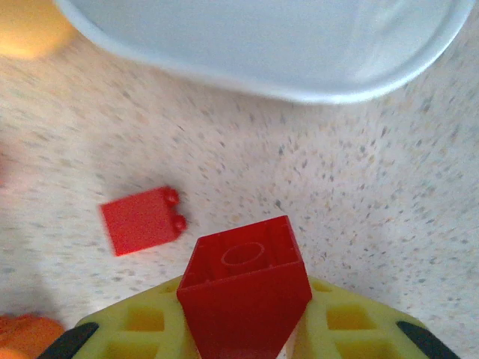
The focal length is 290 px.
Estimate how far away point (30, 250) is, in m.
0.18
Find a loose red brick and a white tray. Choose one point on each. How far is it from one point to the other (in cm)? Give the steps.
Loose red brick: pixel (141, 221), depth ≈ 16.4 cm
White tray: pixel (262, 44), depth ≈ 16.8 cm
Difference in the image plane ≈ 12.2 cm
Depth difference = 16.8 − 16.4 = 0.4 cm
Total distance = √(difference in the image plane² + depth difference²) = √(12.2² + 0.4²) = 12.2 cm
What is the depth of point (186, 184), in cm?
17.7
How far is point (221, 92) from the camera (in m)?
0.17
